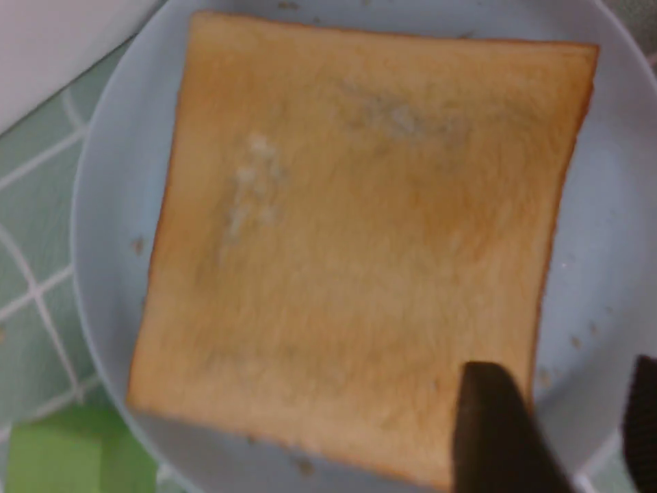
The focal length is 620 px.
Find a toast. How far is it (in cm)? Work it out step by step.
Position in the image: (350, 225)
Opposite edges: (322, 455), (395, 35)
Size in pixels = √((395 - 322)² + (455 - 35)²) = 426 px
Real size ≈ 11.4 cm
Distance from the camera = focal length × real size / size in pixels = 620 × 11.4 / 426 = 16.6 cm
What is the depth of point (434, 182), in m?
0.162
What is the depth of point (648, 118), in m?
0.166
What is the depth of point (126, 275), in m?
0.212
